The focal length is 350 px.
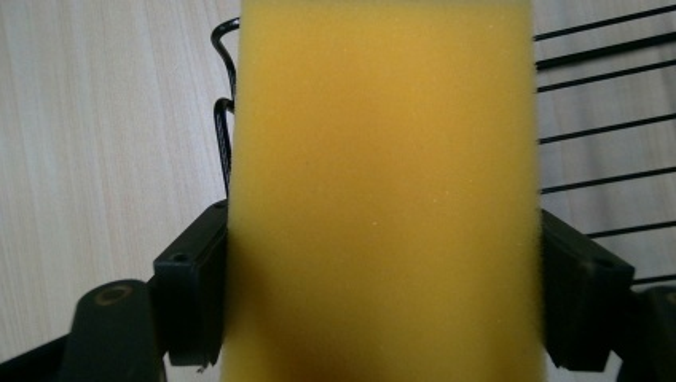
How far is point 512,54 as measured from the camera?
6.8 centimetres

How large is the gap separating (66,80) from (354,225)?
0.666 feet

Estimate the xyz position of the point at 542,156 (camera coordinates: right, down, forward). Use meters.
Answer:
(0.091, -0.015, 0.152)

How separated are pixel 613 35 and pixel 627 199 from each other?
0.235 ft

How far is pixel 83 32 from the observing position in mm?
184

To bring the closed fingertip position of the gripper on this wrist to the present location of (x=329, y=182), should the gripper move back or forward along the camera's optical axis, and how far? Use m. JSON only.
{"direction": "back", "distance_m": 0.048}

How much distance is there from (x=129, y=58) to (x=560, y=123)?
0.212 meters

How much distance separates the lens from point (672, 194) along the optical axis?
14.5cm

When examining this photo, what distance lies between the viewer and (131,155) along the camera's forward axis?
0.586 feet

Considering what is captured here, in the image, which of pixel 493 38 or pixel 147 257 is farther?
pixel 147 257

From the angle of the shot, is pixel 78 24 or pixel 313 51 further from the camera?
pixel 78 24

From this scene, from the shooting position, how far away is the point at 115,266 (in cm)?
17.8

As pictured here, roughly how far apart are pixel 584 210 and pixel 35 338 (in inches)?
10.93

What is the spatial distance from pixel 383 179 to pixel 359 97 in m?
0.016

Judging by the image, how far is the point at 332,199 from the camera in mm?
64

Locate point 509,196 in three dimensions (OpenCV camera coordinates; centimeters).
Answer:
(3.3, 0.1, 6.6)

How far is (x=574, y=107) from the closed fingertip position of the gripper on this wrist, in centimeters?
11.1

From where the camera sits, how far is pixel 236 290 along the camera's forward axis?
7.0 cm

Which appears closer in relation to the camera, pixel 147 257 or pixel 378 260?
pixel 378 260

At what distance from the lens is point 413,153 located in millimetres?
64

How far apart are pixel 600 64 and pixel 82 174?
0.256 meters

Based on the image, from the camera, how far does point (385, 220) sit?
0.208 feet

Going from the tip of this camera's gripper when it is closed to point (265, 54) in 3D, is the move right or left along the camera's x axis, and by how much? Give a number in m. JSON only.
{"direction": "left", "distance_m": 0.023}

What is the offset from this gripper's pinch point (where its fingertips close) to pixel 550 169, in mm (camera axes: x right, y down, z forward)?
(85, -16, 39)

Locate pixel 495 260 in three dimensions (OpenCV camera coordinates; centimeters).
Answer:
(2.9, 1.3, 6.4)
